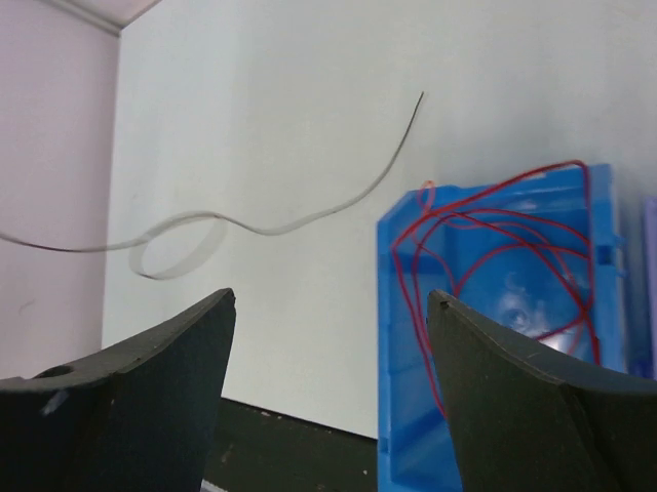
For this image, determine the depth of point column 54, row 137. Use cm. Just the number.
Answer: 78.4
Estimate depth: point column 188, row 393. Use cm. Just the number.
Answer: 10.0
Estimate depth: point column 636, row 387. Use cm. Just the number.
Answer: 6.0
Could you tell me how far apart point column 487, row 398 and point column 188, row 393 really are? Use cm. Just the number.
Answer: 7.2
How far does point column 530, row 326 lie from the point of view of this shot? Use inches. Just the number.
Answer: 13.3
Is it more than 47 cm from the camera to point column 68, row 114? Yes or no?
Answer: Yes
